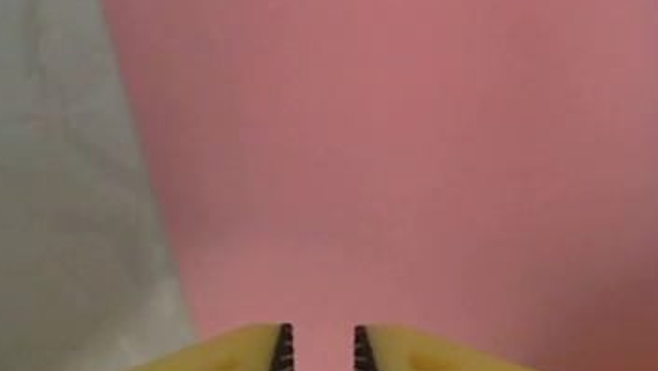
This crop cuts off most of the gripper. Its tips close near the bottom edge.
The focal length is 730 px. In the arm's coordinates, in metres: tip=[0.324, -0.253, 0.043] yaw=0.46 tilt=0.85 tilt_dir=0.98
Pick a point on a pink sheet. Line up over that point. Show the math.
Pink sheet: pixel (399, 45)
Going straight down, the gripper lands at: (214, 313)
Offset right in the image ≈ 0.028 m
Offset up in the image ≈ 0.039 m
Image right, in the arm's axes = (cos(yaw), sin(yaw)) = (cos(0.46), sin(0.46)) = (0.896, 0.444)
Image up, in the arm's axes = (-sin(yaw), cos(yaw)) = (-0.444, 0.896)
Move = offset right × image right + offset up × image up = 0.028 × (0.896, 0.444) + 0.039 × (-0.444, 0.896) = (0.008, 0.047) m
Target = tip + move = (0.324, -0.253) + (0.008, 0.047) = (0.332, -0.206) m
Length of the move = √(0.008² + 0.047²) = 0.048 m
Already lined up (within 0.02 m)? 0.048 ≥ 0.02, so no
